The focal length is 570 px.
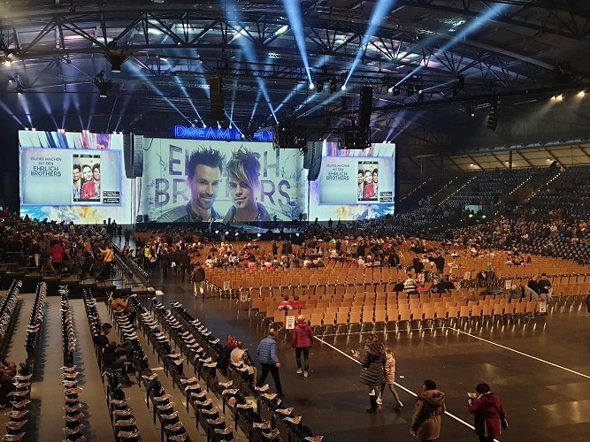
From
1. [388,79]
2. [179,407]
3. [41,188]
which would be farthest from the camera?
[41,188]

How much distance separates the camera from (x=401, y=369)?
11.1 m

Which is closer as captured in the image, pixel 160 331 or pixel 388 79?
pixel 160 331

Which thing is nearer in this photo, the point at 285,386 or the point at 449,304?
the point at 285,386

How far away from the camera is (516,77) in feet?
106

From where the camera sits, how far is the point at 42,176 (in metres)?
34.0

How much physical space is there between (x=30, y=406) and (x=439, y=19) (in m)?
21.3

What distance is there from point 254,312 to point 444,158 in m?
37.7

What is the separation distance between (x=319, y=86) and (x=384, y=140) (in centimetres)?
2389

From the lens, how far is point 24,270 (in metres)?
16.5

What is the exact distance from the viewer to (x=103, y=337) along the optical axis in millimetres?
9579

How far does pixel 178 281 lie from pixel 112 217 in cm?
1622

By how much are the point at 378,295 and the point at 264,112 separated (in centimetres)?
2724

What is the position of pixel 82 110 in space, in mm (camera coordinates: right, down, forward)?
(-13234, -6920, 35565)

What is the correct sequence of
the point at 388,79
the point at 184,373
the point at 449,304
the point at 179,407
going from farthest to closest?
the point at 388,79
the point at 449,304
the point at 184,373
the point at 179,407

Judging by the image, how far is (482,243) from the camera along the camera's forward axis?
106 feet

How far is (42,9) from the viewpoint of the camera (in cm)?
1826

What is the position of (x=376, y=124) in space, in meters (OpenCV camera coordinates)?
(6.63, -7.89, 46.64)

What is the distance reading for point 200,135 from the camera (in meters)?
38.3

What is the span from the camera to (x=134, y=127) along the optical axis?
3646cm

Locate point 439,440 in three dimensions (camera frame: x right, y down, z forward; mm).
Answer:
(1953, 2978, 7764)

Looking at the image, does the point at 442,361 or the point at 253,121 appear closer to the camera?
the point at 442,361

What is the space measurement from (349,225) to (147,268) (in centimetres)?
2110
